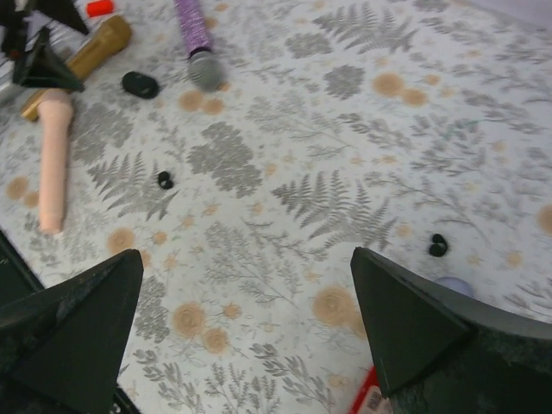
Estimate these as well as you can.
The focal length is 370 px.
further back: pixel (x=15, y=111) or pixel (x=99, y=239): Pixel (x=15, y=111).
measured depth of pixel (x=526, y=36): 53.2 cm.
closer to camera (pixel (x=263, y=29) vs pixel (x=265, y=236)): Pixel (x=265, y=236).
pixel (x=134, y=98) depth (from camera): 58.4 cm.
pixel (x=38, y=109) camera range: 58.1 cm.
